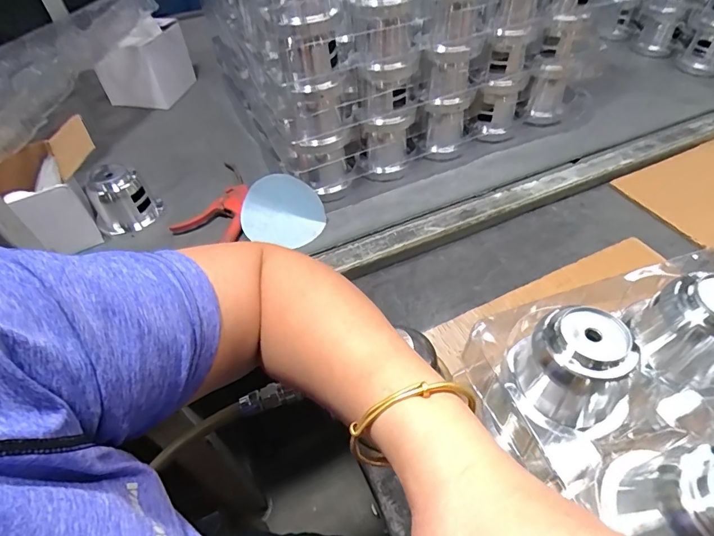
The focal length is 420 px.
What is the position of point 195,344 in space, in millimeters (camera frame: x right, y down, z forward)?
(-84, 40, 219)

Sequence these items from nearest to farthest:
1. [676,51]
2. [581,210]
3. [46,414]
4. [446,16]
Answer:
[46,414] < [446,16] < [581,210] < [676,51]

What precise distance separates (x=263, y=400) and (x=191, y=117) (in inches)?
25.16

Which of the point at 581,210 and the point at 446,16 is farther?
the point at 581,210

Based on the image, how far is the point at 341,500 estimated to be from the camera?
107.7 centimetres

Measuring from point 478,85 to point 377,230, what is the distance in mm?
275

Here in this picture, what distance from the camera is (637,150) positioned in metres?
0.68

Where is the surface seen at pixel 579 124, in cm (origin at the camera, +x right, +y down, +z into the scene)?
(39.1, -25.2, 74.0)

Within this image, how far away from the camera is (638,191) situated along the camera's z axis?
0.64 m

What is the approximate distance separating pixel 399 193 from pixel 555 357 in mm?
379

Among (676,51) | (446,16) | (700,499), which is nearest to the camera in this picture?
(700,499)

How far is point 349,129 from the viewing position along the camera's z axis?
1.884ft

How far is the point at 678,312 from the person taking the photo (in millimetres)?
320

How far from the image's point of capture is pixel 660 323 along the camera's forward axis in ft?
1.10

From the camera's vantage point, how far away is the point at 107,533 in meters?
0.16

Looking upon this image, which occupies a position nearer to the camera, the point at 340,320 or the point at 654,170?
the point at 340,320

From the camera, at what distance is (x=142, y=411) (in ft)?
0.66

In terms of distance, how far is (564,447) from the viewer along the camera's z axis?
0.32m

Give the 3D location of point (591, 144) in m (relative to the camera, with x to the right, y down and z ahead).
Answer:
(0.390, -0.206, 0.703)

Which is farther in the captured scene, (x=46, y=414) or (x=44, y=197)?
(x=44, y=197)

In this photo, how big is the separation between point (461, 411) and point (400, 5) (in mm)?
492

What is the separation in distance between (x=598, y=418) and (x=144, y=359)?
0.30 m

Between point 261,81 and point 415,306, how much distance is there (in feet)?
1.38
